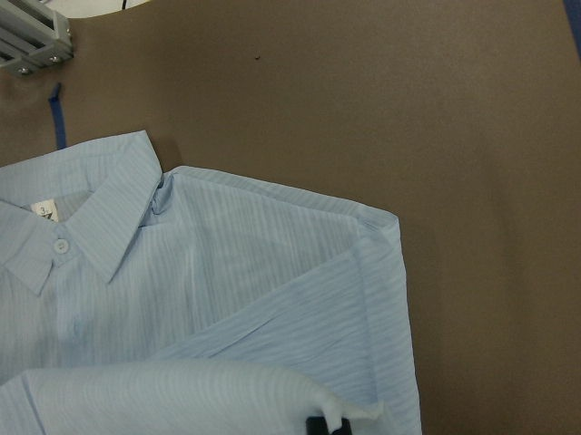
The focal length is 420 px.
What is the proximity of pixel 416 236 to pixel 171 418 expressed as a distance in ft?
0.603

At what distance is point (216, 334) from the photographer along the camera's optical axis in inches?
12.15

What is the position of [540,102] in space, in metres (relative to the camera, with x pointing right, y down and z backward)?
(0.162, -0.074, -0.272)

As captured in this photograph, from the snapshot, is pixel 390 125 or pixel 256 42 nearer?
pixel 390 125

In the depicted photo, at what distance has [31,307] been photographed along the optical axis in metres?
0.352

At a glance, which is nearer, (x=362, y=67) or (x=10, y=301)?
(x=362, y=67)

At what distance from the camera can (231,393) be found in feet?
0.611

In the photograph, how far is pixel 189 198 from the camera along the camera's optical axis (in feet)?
1.055

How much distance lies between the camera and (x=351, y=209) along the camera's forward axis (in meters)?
0.293

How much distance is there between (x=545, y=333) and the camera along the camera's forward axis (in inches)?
10.20

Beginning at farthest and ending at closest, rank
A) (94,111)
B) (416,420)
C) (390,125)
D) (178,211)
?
(94,111) → (178,211) → (390,125) → (416,420)

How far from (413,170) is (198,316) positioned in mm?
189

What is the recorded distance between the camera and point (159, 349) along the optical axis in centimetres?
32.0

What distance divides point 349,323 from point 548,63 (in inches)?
8.49

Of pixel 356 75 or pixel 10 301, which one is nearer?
pixel 356 75

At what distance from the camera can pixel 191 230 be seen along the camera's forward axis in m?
0.321

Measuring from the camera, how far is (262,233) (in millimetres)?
308

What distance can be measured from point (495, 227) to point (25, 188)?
37.6cm

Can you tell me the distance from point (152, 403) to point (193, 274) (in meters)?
0.122

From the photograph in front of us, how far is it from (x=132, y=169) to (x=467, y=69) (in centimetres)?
25.5

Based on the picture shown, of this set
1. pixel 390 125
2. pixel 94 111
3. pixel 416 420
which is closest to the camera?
pixel 416 420

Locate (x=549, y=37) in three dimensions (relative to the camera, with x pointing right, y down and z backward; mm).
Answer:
(169, -117, -274)

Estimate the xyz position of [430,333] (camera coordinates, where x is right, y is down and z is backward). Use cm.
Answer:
(9.1, 7.7, -27.5)
